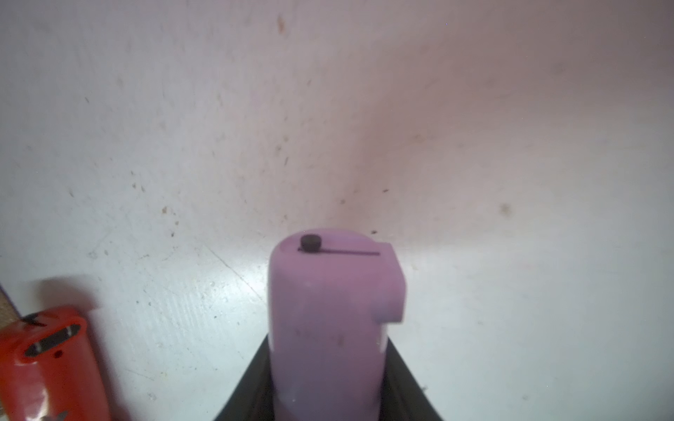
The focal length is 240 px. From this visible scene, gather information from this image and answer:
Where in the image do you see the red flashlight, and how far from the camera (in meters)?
(47, 365), 0.123 meters

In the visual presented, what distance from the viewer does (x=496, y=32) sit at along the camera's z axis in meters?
0.115

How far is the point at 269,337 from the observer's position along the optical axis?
80 mm

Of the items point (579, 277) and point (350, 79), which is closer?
point (350, 79)

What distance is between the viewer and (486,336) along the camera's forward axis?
151 mm

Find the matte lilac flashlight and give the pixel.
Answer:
(328,309)

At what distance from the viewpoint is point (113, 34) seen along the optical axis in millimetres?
115

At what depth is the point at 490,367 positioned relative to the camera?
156mm

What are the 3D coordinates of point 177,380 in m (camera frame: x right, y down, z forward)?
(-0.100, 0.106, 0.158)

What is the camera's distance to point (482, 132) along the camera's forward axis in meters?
0.125

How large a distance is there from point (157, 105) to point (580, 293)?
262 mm

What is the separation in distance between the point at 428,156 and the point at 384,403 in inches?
4.15

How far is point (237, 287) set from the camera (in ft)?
0.470

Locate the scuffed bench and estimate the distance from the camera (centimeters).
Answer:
(328, 108), 12.2 centimeters

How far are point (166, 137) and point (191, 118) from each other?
17 mm

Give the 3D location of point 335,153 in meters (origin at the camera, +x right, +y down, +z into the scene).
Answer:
(0.004, -0.028, 0.127)

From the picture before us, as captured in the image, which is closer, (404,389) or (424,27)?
(404,389)

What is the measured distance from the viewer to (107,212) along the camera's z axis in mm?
133

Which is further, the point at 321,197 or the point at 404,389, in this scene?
the point at 321,197

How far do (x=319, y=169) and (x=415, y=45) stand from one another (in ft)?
0.244
